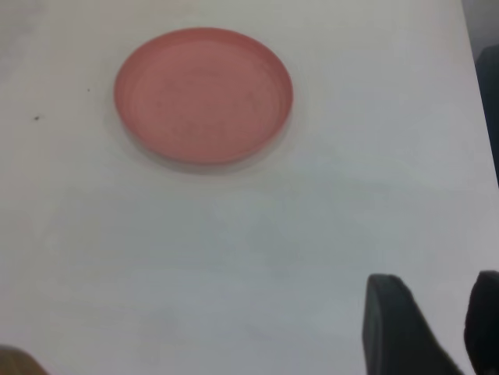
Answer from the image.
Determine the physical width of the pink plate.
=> 20.6 cm
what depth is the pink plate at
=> 56.2 cm
